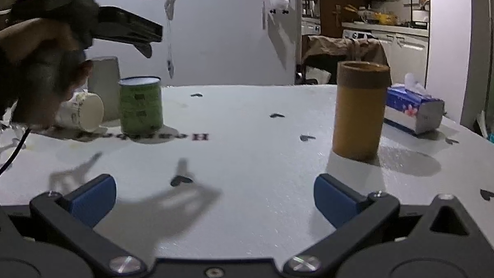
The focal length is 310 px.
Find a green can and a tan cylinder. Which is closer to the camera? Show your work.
Green can: at (140, 99), depth ≈ 46.1 cm
Tan cylinder: at (362, 83), depth ≈ 34.5 cm
Comparison: 34.5 < 46.1
Answer: tan cylinder
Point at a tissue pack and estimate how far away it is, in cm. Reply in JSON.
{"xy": [415, 113], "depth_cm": 41.9}
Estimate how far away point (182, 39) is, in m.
1.372
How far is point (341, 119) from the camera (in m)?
0.378
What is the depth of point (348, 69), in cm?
35.6
